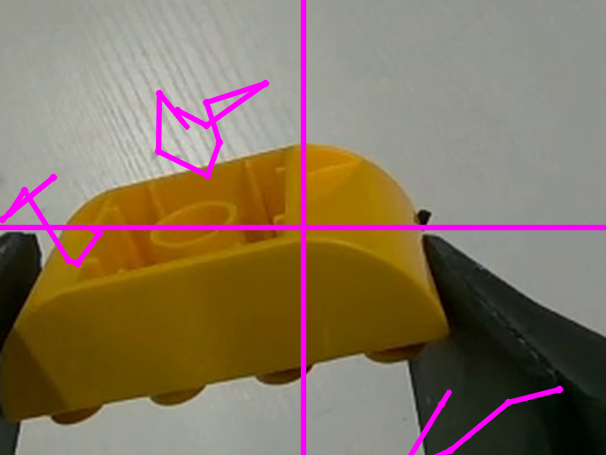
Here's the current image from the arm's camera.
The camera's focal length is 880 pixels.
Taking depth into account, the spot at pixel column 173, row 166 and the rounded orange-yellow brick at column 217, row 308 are 18.9 cm apart.
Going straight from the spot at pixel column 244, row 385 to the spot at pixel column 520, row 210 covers 12.5 cm.
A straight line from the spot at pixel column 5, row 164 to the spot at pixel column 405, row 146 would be 14.5 cm long.
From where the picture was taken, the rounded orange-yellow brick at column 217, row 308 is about 11.6 cm away.
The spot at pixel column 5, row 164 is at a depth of 28.3 cm.
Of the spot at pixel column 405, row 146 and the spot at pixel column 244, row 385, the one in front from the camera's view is the spot at pixel column 244, row 385.
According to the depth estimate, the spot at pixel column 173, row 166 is 30.0 cm from the camera.
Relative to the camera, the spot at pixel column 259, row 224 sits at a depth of 13.6 cm.
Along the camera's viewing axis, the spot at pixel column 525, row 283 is 32.6 cm out.
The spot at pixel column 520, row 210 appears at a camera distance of 33.5 cm.
